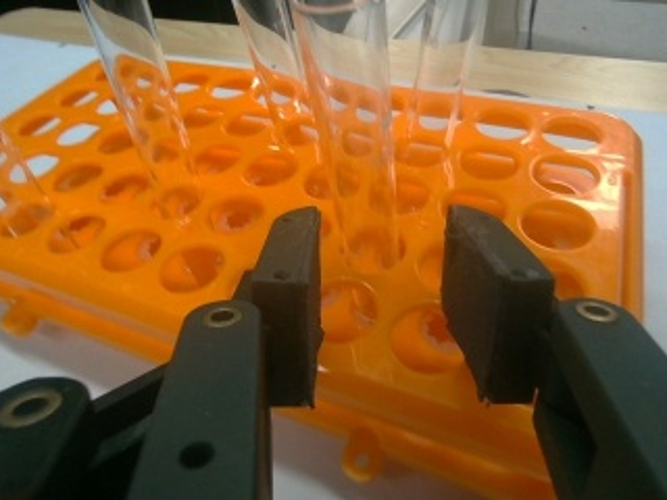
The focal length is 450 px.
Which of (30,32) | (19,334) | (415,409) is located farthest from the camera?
(30,32)

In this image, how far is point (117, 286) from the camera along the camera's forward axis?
127 mm

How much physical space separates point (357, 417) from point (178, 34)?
0.416 metres

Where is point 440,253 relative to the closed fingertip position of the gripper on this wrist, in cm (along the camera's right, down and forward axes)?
(1.6, -0.6, 1.0)

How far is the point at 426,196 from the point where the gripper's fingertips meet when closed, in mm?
37

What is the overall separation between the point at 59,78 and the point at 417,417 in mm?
366

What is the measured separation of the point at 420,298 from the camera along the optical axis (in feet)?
0.365

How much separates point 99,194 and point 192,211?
1.46 inches

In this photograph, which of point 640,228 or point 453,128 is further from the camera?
point 453,128

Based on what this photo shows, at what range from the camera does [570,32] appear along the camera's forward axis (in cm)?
170.8

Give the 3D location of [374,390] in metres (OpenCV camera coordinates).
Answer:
(0.009, 0.031, 0.101)

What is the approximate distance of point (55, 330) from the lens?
181 mm

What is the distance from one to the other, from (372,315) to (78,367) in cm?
12.1

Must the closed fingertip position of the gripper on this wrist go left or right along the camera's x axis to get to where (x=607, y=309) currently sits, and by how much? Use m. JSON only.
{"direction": "right", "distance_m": 0.031}

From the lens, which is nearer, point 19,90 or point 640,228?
point 640,228

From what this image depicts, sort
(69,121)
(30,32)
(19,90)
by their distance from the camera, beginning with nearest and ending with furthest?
(69,121) → (19,90) → (30,32)

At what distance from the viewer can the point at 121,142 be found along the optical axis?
0.179 m

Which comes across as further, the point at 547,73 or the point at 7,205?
the point at 547,73

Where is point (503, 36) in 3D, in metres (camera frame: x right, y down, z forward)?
(0.516, -0.648, 1.348)

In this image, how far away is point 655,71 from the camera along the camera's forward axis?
0.945 feet

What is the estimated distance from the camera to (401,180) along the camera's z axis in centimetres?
14.3

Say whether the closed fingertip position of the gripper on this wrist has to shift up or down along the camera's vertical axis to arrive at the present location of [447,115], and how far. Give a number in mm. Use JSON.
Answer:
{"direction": "up", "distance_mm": 54}

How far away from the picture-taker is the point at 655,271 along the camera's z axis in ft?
0.540

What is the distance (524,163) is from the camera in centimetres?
14.0

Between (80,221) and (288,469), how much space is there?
10.2 cm

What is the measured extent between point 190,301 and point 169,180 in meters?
0.053

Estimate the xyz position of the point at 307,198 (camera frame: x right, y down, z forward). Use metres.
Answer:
(-0.008, -0.016, 0.141)
